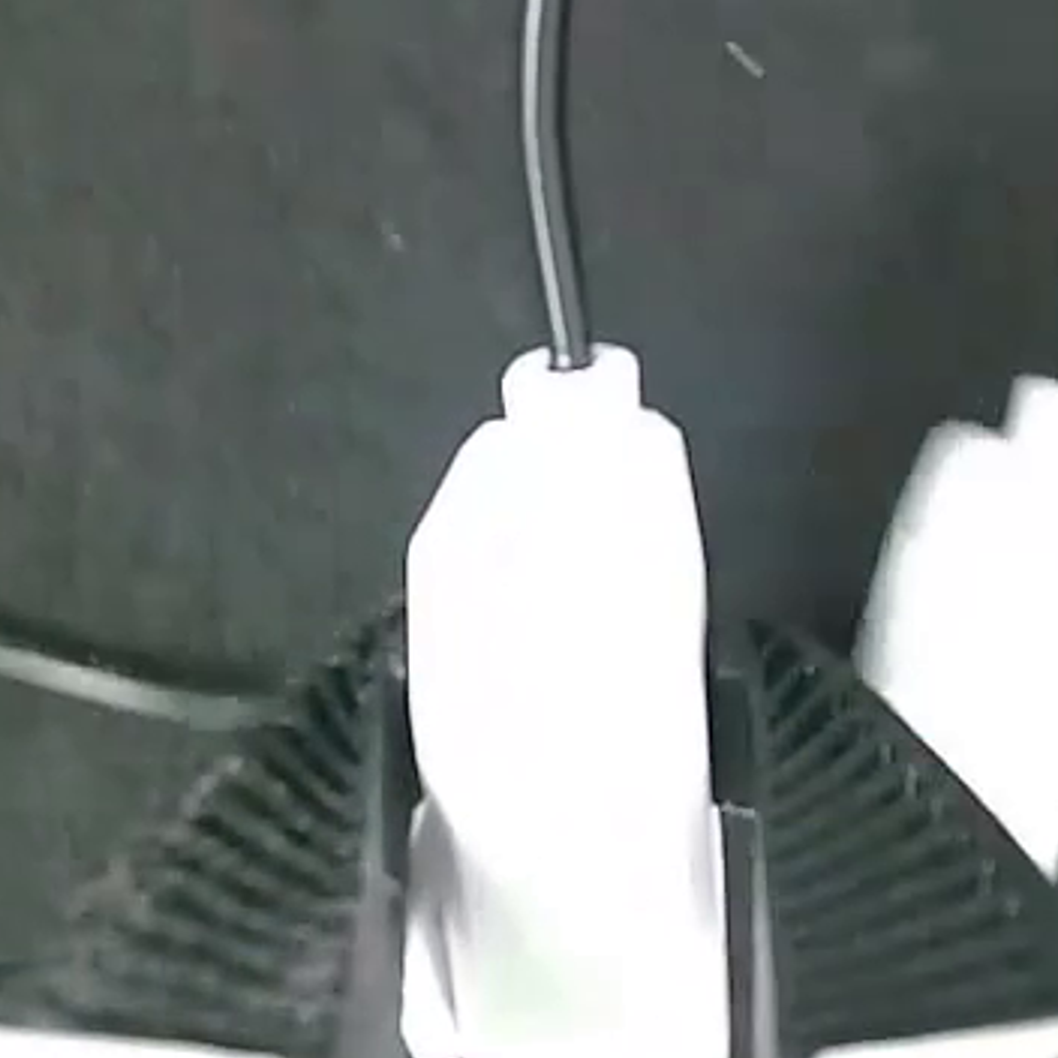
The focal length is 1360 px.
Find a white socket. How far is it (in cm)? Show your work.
Location: (557, 536)
Endpoints: (410, 721), (707, 721)
Span in the image = 707 − 410 = 297 px
Real span ≈ 2.5 cm
Depth = focal length × real span / span in the image = 1360 × 2.5 / 297 = 11.4 cm
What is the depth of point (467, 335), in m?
0.166
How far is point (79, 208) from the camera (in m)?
0.163
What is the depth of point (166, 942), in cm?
8.7
